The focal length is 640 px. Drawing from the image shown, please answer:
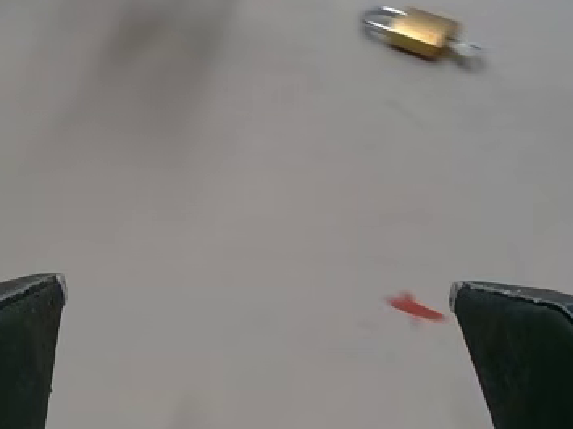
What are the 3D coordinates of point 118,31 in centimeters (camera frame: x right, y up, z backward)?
(-7.4, 8.1, -28.0)

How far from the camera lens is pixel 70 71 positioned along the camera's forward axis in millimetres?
259

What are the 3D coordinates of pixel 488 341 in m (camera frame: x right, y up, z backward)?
(0.030, -0.019, -0.097)

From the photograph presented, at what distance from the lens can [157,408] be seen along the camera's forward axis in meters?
0.158

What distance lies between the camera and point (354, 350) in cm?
17.7

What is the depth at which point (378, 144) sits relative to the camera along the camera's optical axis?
0.788 feet

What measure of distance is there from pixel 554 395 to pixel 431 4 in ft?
0.841

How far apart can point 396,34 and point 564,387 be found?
22.3 cm

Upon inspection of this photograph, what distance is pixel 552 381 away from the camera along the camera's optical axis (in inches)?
3.14

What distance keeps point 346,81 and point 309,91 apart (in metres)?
0.016

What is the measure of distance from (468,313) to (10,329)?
2.70 inches

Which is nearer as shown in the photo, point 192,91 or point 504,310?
point 504,310

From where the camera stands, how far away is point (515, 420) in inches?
3.46

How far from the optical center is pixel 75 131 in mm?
234

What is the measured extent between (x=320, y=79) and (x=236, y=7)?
0.064m

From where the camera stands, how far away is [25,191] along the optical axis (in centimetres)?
21.1

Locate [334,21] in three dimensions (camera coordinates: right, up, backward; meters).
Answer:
(0.021, 0.085, -0.292)

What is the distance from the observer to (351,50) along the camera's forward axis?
278 mm
